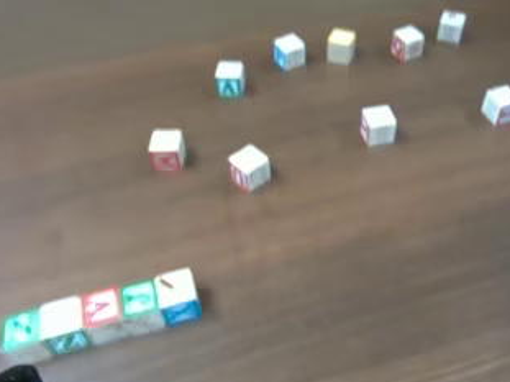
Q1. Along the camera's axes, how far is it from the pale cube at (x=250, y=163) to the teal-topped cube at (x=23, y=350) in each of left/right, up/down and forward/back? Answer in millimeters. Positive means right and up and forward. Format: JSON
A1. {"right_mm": -161, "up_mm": -153, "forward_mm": -121}

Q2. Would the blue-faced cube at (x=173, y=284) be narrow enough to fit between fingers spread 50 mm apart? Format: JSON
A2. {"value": true}

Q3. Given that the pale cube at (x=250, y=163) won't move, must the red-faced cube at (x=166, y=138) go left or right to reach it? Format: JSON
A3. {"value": "right"}

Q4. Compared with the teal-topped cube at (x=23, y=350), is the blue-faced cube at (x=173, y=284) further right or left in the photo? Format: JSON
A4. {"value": "right"}

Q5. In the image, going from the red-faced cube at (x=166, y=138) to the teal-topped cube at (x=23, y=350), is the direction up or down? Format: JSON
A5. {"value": "down"}

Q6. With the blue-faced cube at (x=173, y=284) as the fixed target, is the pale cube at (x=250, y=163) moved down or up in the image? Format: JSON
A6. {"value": "down"}

